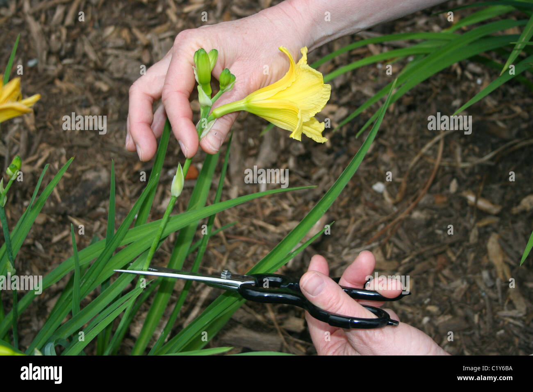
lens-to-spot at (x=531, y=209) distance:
53.9 centimetres.
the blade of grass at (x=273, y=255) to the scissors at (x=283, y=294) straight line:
2.8 centimetres.
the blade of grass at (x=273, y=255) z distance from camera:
37.0 centimetres.
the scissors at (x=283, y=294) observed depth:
35.3 centimetres.
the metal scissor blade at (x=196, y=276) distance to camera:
35.7 centimetres.
